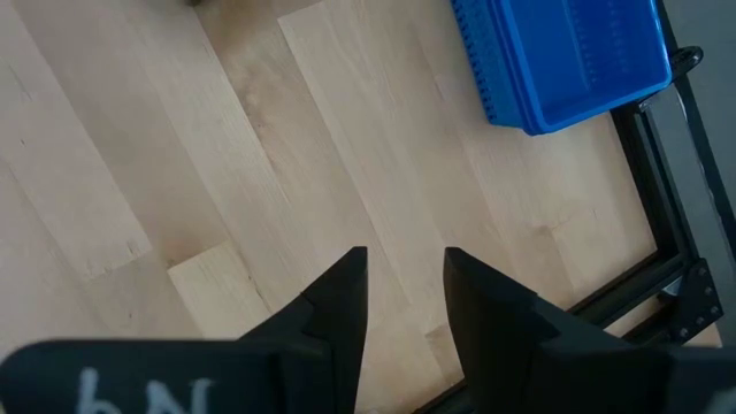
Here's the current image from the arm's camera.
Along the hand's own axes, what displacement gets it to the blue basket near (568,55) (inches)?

6.0 inches right, then 2.6 inches up, then 9.0 inches forward

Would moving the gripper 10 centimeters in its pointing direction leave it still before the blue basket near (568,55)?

yes

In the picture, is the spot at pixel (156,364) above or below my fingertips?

below

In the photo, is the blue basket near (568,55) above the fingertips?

yes

